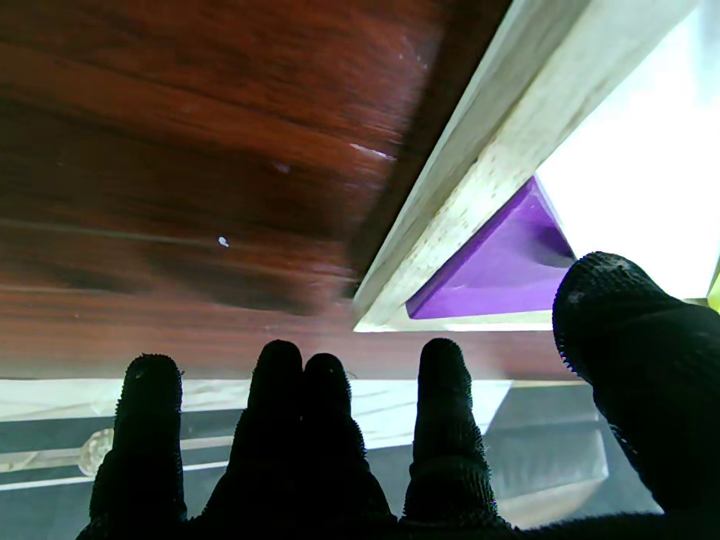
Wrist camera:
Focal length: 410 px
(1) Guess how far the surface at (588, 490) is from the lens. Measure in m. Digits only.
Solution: 0.637
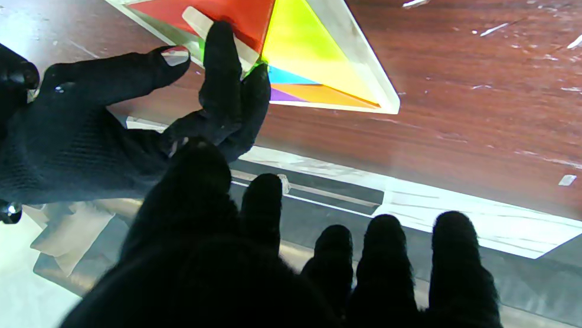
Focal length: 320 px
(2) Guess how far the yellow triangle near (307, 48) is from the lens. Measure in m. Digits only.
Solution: 0.195
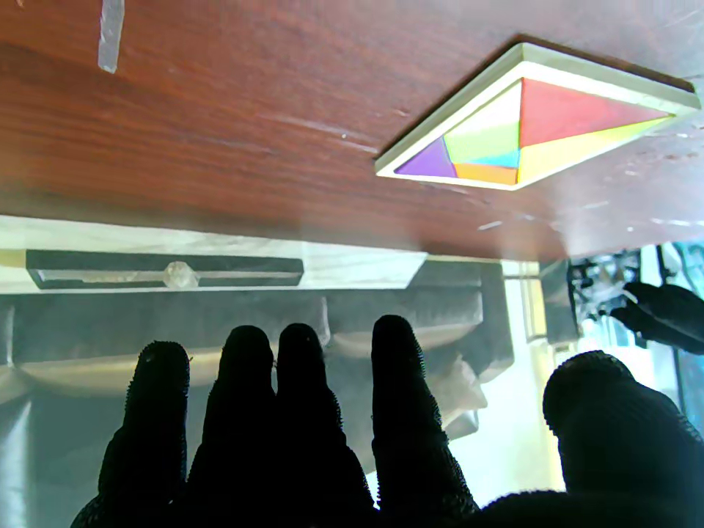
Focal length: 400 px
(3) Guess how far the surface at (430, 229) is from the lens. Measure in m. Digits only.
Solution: 0.632
